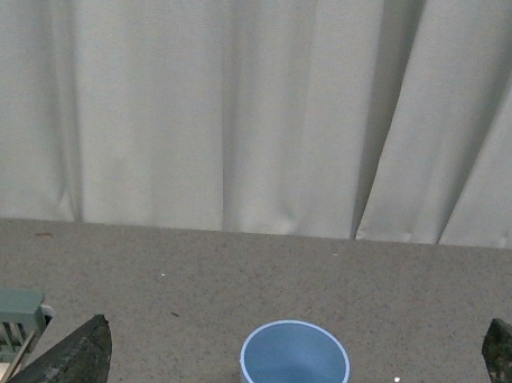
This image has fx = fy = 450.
Measured only along the gripper's pointing direction, how far away from the fingertips is the blue cup?
Answer:
approximately 200mm
